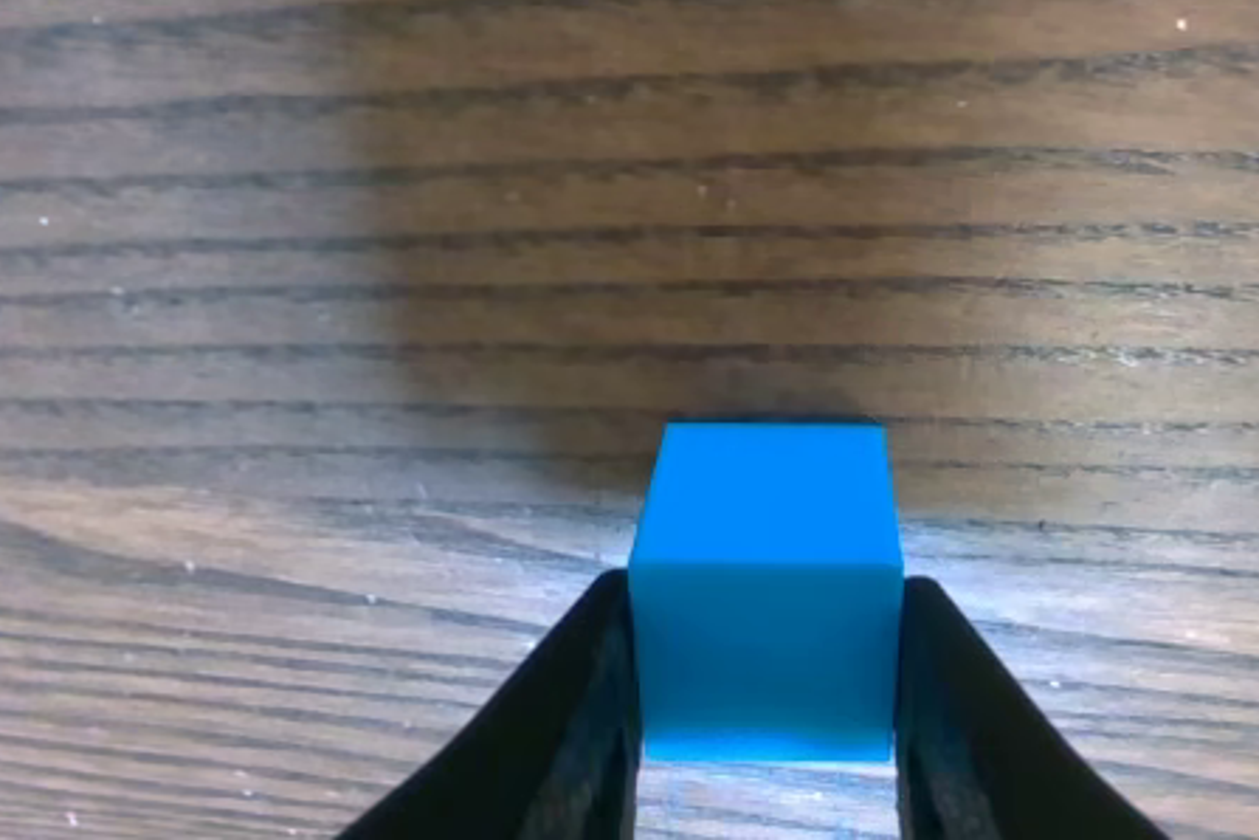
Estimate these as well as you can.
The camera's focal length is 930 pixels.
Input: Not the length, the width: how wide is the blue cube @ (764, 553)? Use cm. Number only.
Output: 2.5
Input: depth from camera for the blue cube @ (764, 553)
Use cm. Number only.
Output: 8.6
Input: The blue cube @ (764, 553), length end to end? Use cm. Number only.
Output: 3.5
